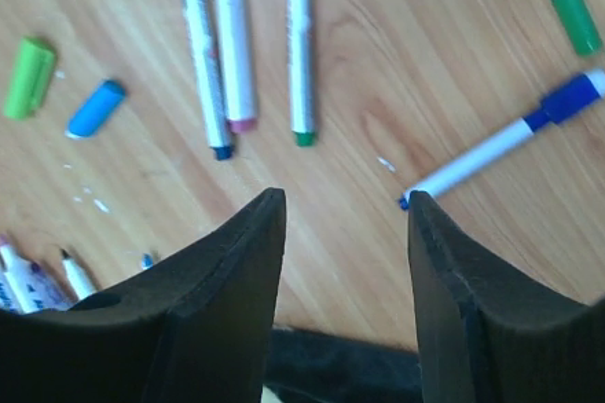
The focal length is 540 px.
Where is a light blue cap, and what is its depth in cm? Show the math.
Pixel: (95, 107)
Edge pixels: (73, 136), (120, 82)
Apparent size = sqrt((120 - 73)^2 + (136 - 82)^2) = 72 px
Physical size ≈ 3.6 cm
Depth = focal length * physical size / apparent size = 540 * 3.6 / 72 = 27.0 cm
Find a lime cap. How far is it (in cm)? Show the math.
Pixel: (29, 76)
Edge pixels: (17, 120), (42, 39)
Apparent size = sqrt((42 - 17)^2 + (120 - 39)^2) = 85 px
Physical size ≈ 4.3 cm
Depth = focal length * physical size / apparent size = 540 * 4.3 / 85 = 27.3 cm
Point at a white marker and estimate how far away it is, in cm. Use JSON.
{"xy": [483, 154], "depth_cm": 25.0}
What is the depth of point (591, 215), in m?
0.260
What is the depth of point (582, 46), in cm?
23.7
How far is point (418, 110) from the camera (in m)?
0.256
